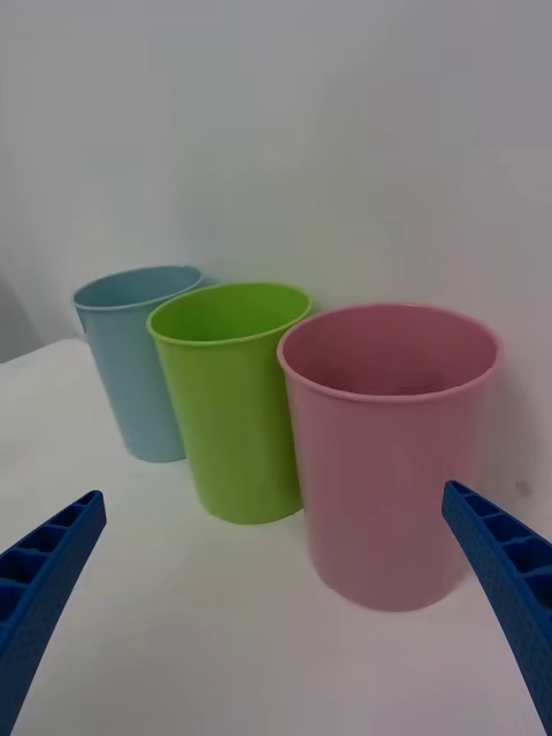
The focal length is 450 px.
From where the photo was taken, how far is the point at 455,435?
29.4 cm

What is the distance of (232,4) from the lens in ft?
1.363

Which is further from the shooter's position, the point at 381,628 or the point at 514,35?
the point at 381,628

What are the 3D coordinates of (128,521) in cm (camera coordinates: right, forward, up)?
(-16.1, 50.7, -16.9)

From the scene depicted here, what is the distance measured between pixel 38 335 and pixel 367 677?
1.181m

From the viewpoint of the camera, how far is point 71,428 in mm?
691

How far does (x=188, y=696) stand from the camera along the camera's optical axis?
34.0 centimetres

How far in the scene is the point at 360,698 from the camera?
0.327m

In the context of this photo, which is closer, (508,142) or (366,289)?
(508,142)

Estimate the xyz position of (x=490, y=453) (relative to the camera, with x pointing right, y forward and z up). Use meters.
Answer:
(0.213, 0.436, -0.080)

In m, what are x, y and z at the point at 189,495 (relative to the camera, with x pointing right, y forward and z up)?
(-0.097, 0.535, -0.146)

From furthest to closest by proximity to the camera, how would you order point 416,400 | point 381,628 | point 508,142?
1. point 381,628
2. point 508,142
3. point 416,400

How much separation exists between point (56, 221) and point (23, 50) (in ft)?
0.884

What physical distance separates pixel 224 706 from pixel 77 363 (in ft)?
2.340

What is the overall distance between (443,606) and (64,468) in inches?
19.09

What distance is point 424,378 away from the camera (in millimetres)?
414

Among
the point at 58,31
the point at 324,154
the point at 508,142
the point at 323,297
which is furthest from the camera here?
the point at 58,31

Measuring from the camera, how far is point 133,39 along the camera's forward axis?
0.519m

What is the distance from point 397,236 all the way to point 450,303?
0.076 metres

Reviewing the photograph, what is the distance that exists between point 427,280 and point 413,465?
0.184 m

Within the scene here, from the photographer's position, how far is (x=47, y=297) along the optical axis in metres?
1.058

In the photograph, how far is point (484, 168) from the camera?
0.338 metres
